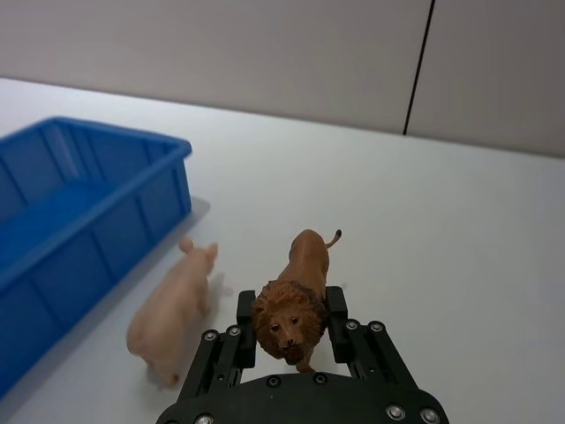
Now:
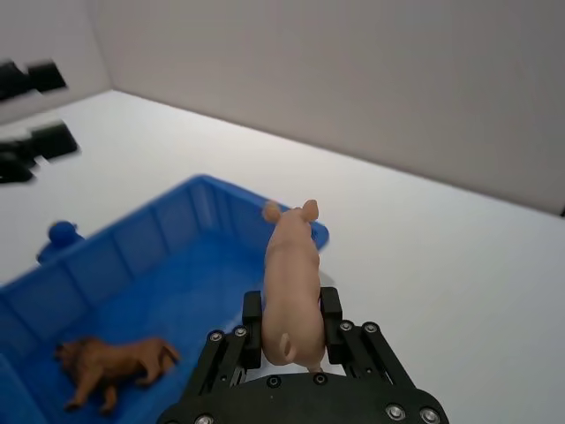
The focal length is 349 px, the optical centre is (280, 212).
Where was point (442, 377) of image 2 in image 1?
hidden
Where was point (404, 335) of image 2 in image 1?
[276, 233]
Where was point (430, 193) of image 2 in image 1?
[298, 129]
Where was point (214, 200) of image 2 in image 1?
[74, 144]
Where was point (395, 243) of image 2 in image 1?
[268, 169]
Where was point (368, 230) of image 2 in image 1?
[242, 162]
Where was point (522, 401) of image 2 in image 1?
[374, 259]
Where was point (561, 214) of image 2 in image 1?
[403, 132]
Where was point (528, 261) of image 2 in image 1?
[379, 166]
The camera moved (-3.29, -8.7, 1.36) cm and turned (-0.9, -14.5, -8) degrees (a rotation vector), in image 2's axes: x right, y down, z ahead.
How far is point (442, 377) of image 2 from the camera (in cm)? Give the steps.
Same point in image 1: hidden, so can't triangulate
Estimated depth ≈ 27.0 cm
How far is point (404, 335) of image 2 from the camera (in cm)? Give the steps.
Same point in image 1: (276, 233)
Lens distortion: small
With the camera's turn undone = (276, 233) rotated by (0.9, 14.5, 8) degrees = (363, 234)
Disparity in y = 234 - 335 = -101 px
Pixels from centre = 234 - 212 = 22 px
Depth = (focal length * move down - pixels from centre * move ahead) / disparity = (349 * (-8.7) - 22 * 1.36) / (-101) = (-3036.3 - 29.92) / (-101) = -3066.22 / (-101) = 30.4 cm
